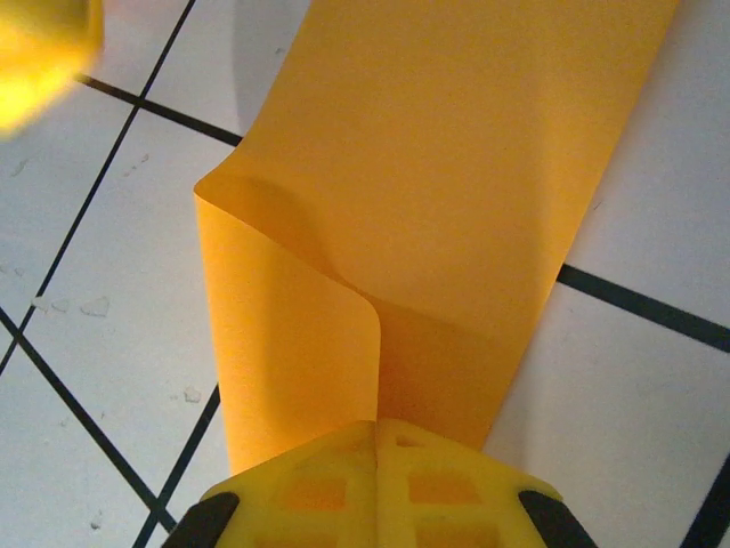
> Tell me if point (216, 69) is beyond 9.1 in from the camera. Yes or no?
No.
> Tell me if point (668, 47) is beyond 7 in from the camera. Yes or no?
No.
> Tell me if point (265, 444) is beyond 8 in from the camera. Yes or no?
No.
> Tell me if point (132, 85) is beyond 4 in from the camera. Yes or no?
Yes.
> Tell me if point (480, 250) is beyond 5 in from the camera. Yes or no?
No.
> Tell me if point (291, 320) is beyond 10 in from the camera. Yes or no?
No.
